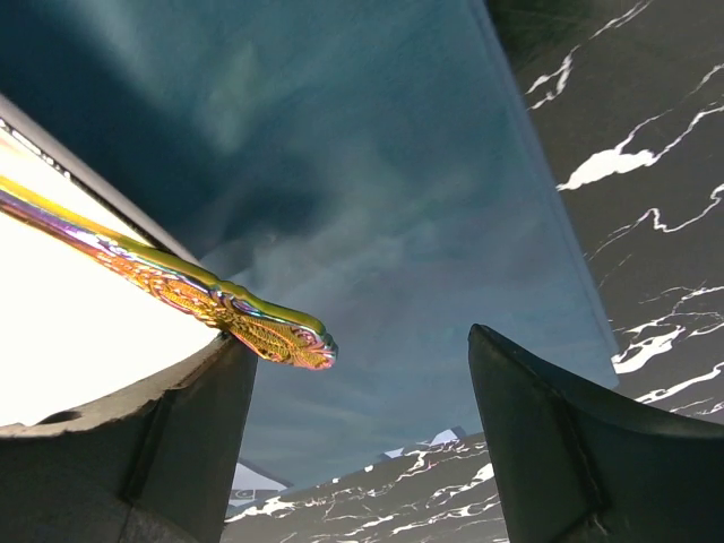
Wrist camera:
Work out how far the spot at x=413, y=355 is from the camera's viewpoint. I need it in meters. 0.198
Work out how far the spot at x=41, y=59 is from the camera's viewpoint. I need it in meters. 0.102
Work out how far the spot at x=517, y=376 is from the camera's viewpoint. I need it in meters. 0.102
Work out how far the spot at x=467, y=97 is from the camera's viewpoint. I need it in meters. 0.119
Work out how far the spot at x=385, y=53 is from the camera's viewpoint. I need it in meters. 0.109
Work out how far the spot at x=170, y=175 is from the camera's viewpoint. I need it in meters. 0.126
